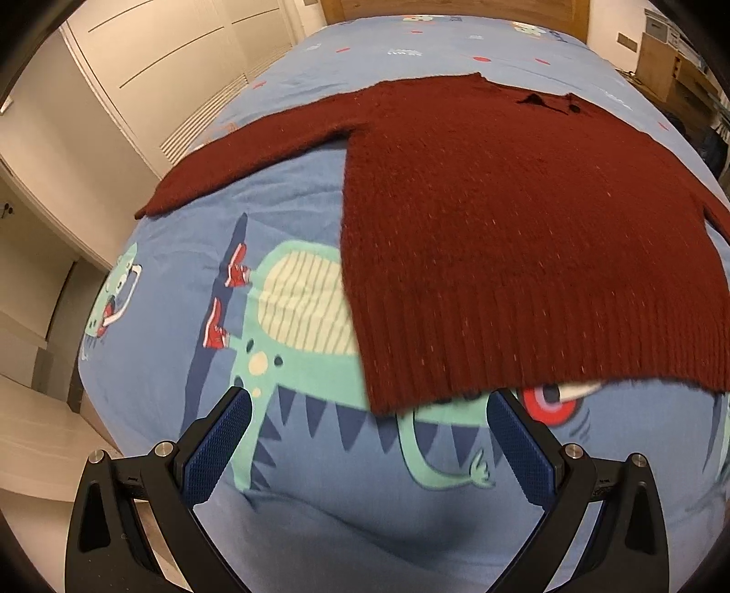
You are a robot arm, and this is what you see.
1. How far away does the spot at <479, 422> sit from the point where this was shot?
approx. 15.5 cm
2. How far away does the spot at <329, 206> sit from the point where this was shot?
approx. 23.9 cm
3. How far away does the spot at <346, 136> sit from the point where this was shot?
approx. 26.9 cm
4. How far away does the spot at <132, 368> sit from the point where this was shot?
approx. 22.6 cm
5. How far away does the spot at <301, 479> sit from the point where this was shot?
approx. 16.1 cm
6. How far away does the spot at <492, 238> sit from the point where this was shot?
approx. 18.8 cm
